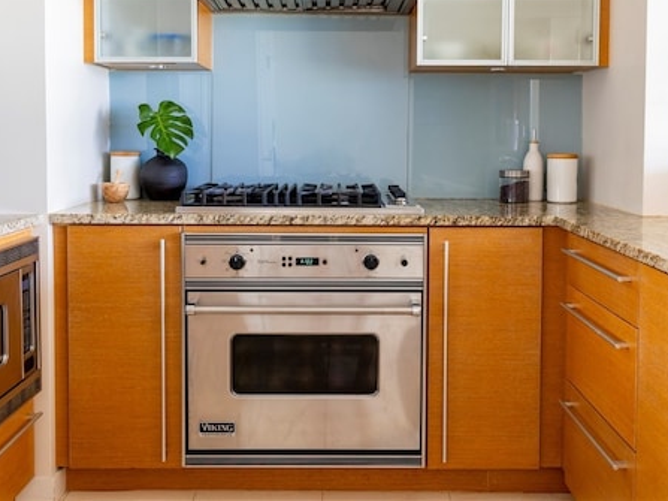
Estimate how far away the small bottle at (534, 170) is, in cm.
279.3
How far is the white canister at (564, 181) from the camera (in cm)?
272.3
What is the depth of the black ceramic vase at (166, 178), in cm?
273.2
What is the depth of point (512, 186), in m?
2.730
